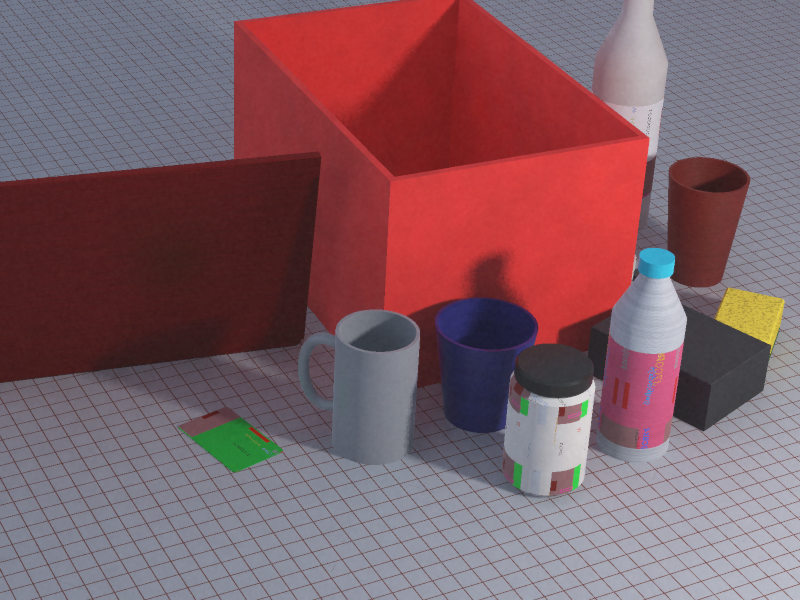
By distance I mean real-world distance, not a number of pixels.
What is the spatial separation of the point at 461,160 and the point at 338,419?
0.523 metres

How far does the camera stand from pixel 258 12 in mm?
2468

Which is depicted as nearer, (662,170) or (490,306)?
(490,306)

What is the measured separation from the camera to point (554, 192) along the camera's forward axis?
1651mm

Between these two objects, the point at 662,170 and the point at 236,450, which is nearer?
the point at 236,450

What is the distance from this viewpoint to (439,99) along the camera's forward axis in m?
2.006

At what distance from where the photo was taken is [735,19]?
99.56 inches

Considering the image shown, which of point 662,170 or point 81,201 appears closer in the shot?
point 81,201

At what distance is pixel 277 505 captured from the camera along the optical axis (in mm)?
1530

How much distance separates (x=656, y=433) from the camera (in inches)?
62.82

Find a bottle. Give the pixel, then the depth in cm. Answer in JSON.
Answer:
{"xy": [642, 363], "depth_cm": 155.5}

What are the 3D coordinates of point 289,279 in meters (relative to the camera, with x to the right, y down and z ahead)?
(-0.102, -0.019, 1.686)

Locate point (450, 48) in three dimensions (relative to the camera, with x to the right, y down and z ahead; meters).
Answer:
(0.055, -0.272, 1.980)

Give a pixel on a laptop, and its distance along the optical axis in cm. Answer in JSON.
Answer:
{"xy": [155, 264], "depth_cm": 162.7}

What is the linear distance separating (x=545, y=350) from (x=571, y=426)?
0.069 m

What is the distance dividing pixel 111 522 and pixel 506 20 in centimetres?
119.7

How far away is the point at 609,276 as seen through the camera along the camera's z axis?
1.729 metres

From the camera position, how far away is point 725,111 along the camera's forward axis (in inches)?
89.03

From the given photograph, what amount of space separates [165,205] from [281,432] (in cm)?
22.5
